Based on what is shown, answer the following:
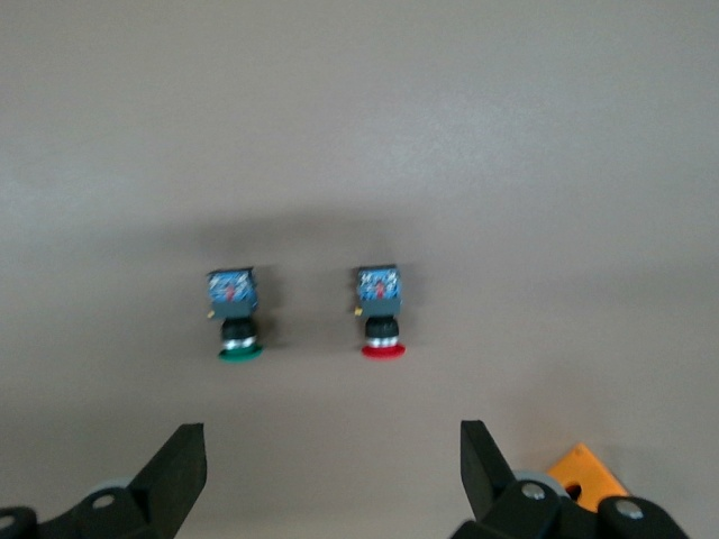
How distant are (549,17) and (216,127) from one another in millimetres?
284

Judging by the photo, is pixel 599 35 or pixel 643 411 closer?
pixel 599 35

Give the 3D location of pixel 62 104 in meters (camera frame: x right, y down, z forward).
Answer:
(-0.252, -0.140, 0.361)

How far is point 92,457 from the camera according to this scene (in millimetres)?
425

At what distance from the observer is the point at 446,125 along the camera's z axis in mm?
360

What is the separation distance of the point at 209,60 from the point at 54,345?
0.297 metres

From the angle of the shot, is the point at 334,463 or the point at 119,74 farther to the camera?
the point at 334,463

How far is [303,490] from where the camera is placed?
16.90 inches

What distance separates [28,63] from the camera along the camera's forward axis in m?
0.355

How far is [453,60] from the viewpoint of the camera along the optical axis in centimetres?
35.0

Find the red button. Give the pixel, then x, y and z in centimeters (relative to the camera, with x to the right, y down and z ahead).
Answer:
(382,313), at (1.7, 3.6, 36.4)

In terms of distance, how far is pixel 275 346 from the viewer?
401 millimetres

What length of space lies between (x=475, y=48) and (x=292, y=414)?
360mm

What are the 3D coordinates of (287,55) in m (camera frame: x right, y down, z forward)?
(-0.061, -0.175, 0.351)

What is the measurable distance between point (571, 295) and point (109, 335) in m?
0.423

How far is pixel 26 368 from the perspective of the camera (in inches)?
16.07

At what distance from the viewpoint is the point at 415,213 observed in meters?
0.375

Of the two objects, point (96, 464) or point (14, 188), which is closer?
point (14, 188)
